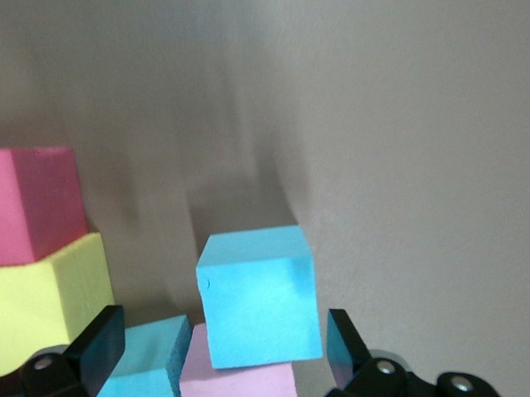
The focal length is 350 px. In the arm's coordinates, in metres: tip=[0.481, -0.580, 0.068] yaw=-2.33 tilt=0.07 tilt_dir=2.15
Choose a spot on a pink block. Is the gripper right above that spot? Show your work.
Pink block: at (236, 384)
Where the gripper would land: (227, 320)
Gap right in the picture ~ 0.004 m
Gap up in the picture ~ -0.033 m
Picture right, in the arm's axes = (cos(yaw), sin(yaw)) = (cos(-2.33), sin(-2.33)) = (-0.688, -0.725)
Picture up, in the arm's axes = (-sin(yaw), cos(yaw)) = (0.725, -0.688)
Move = gap right * picture right + gap up * picture up = 0.004 * (-0.688, -0.725) + (-0.033) * (0.725, -0.688) = (-0.027, 0.020) m
Goal = tip + move = (0.481, -0.580) + (-0.027, 0.020) = (0.454, -0.560) m
Distance to move = sqrt((-0.027)**2 + 0.020**2) = 0.034 m
Lined up (within 0.02 m)? 0.034 >= 0.02, so no
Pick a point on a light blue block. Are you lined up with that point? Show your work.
Light blue block: at (259, 297)
Where the gripper would land: (227, 320)
Gap right in the picture ~ 0.017 m
Gap up in the picture ~ 0.012 m
Picture right, in the arm's axes = (cos(yaw), sin(yaw)) = (cos(-2.33), sin(-2.33)) = (-0.688, -0.725)
Picture up, in the arm's axes = (-sin(yaw), cos(yaw)) = (0.725, -0.688)
Move = gap right * picture right + gap up * picture up = 0.017 * (-0.688, -0.725) + 0.012 * (0.725, -0.688) = (-0.003, -0.021) m
Goal = tip + move = (0.481, -0.580) + (-0.003, -0.021) = (0.478, -0.601) m
Distance to move = sqrt((-0.003)**2 + (-0.021)**2) = 0.021 m
Lined up (within 0.02 m)? 0.021 >= 0.02, so no
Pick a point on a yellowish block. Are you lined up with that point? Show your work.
Yellowish block: at (32, 302)
Where the gripper would land: (227, 320)
Gap right in the picture ~ -0.103 m
Gap up in the picture ~ 0.006 m
Picture right, in the arm's axes = (cos(yaw), sin(yaw)) = (cos(-2.33), sin(-2.33)) = (-0.688, -0.725)
Picture up, in the arm's axes = (-sin(yaw), cos(yaw)) = (0.725, -0.688)
Move = gap right * picture right + gap up * picture up = -0.103 * (-0.688, -0.725) + 0.006 * (0.725, -0.688) = (0.075, 0.071) m
Goal = tip + move = (0.481, -0.580) + (0.075, 0.071) = (0.556, -0.509) m
Distance to move = sqrt(0.075**2 + 0.071**2) = 0.103 m
Lined up (within 0.02 m)? 0.103 >= 0.02, so no
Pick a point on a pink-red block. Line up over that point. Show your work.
Pink-red block: at (19, 201)
Where the gripper would land: (227, 320)
Gap right in the picture ~ -0.106 m
Gap up in the picture ~ 0.059 m
Picture right, in the arm's axes = (cos(yaw), sin(yaw)) = (cos(-2.33), sin(-2.33)) = (-0.688, -0.725)
Picture up, in the arm's axes = (-sin(yaw), cos(yaw)) = (0.725, -0.688)
Move = gap right * picture right + gap up * picture up = -0.106 * (-0.688, -0.725) + 0.059 * (0.725, -0.688) = (0.116, 0.036) m
Goal = tip + move = (0.481, -0.580) + (0.116, 0.036) = (0.597, -0.544) m
Distance to move = sqrt(0.116**2 + 0.036**2) = 0.121 m
Already lined up (within 0.02 m)? 0.121 >= 0.02, so no
